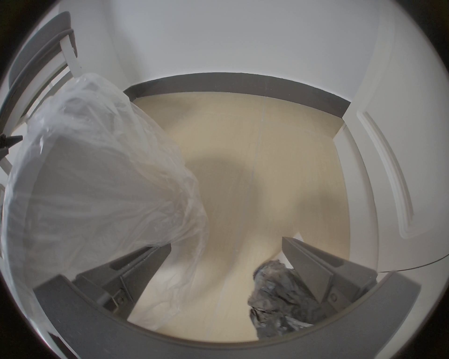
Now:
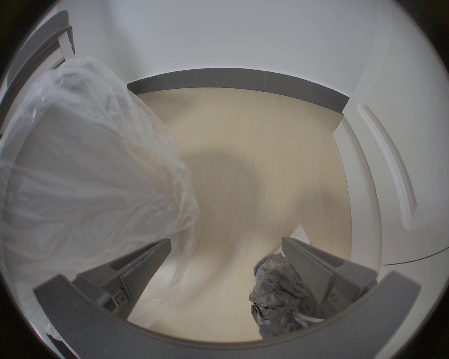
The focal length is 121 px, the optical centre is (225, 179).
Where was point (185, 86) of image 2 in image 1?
[187, 90]
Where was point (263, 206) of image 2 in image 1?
[263, 212]
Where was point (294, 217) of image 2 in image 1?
[293, 224]
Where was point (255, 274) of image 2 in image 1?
[254, 279]
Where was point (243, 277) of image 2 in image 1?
[243, 281]
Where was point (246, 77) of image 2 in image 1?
[248, 82]
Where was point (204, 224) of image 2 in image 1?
[205, 229]
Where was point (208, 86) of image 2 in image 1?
[209, 90]
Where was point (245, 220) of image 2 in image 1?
[245, 226]
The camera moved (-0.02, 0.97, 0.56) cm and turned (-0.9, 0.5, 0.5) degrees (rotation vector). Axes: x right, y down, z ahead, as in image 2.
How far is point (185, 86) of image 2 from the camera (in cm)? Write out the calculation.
In image 1: (187, 90)
Lens distortion: too large to triangulate
Estimated depth ≈ 50.5 cm
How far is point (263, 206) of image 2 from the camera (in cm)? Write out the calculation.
In image 1: (263, 212)
Lens distortion: small
With the camera's turn undone = (263, 212) rotated by (0.9, -0.5, -0.5) degrees = (262, 210)
Parallax in y = 210 - 206 = 4 px, too small to triangulate
Estimated depth ≈ 22.7 cm
